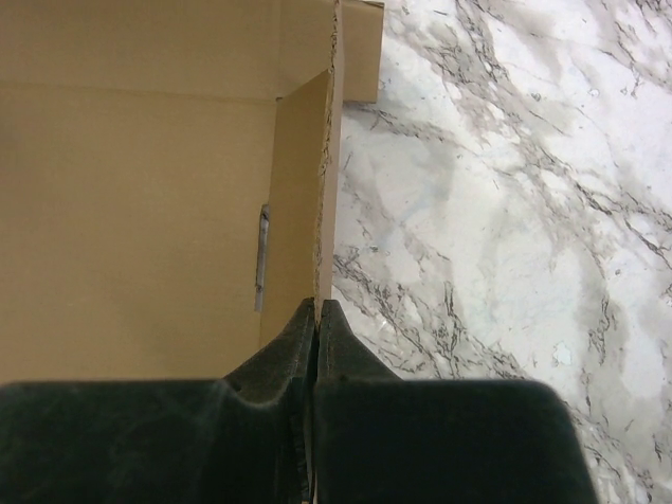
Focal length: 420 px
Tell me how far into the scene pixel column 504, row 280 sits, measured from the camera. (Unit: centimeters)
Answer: 25.6 centimeters
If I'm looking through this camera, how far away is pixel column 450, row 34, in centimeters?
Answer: 26.5 centimeters
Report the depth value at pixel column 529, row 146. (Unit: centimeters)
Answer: 26.3 centimeters
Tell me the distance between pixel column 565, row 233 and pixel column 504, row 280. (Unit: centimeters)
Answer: 5.1 centimeters
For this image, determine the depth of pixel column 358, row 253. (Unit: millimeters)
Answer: 249 millimeters
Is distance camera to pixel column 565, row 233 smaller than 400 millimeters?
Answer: yes
